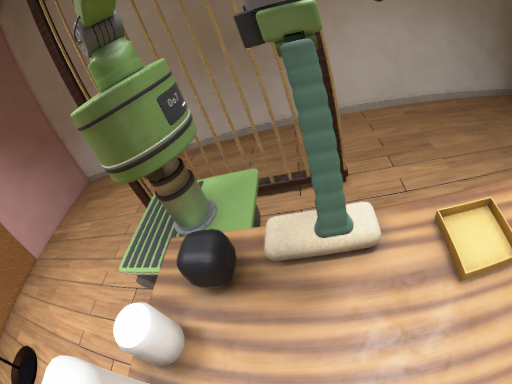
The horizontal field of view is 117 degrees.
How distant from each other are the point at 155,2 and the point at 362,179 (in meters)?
1.630

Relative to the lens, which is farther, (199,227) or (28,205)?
(28,205)

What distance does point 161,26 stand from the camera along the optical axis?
6.081 feet

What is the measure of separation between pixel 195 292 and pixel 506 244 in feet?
1.849

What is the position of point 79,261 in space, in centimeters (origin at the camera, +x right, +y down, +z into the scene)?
(-165.6, 65.2, 188.0)

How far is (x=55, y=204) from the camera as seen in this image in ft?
8.561

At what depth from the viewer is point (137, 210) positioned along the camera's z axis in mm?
2173

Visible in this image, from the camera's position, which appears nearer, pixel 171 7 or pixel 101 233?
pixel 171 7

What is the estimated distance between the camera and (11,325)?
1449 millimetres

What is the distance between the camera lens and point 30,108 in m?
2.254

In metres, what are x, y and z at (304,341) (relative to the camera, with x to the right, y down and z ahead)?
(0.068, 0.209, 0.303)

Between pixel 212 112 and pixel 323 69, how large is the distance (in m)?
1.557

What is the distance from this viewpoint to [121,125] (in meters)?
0.560

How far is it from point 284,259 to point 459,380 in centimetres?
33.6

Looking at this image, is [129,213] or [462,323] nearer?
[462,323]

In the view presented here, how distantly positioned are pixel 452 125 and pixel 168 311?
7.927 ft

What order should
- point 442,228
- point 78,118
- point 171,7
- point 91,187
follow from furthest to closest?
point 91,187, point 171,7, point 78,118, point 442,228

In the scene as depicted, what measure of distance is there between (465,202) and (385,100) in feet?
7.254

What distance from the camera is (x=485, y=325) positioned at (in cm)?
20.7

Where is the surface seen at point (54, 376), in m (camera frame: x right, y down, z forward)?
(-0.201, 0.184, 0.141)

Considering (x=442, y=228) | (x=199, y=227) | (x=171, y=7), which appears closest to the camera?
(x=442, y=228)

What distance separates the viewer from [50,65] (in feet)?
6.683

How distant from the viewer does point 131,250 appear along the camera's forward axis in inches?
37.99
